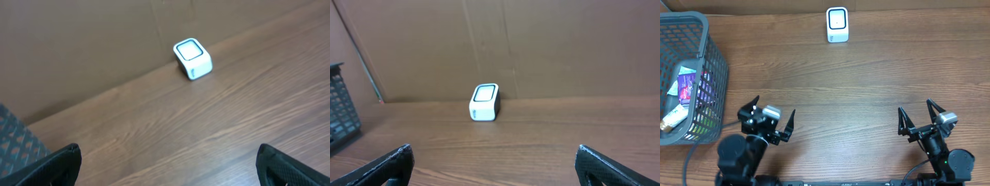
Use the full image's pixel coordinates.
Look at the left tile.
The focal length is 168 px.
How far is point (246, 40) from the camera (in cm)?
65.6
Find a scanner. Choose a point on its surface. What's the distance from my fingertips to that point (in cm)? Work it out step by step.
Where the fingertips would meet: at (163, 152), depth ~ 9.5 cm
Scanner: at (193, 59), depth ~ 54.5 cm
Ahead = object depth - fingertip depth = 54.5 - 9.5 = 45.0 cm
Right of the fingertips ~ 9.2 cm
Down from the fingertips ~ -14.5 cm
Total distance = sqrt(ahead**2 + right**2 + down**2) = sqrt(45.0**2 + 9.2**2 + (-14.5)**2) = 48.2 cm
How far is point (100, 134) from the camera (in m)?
0.50
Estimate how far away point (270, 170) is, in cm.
7.7
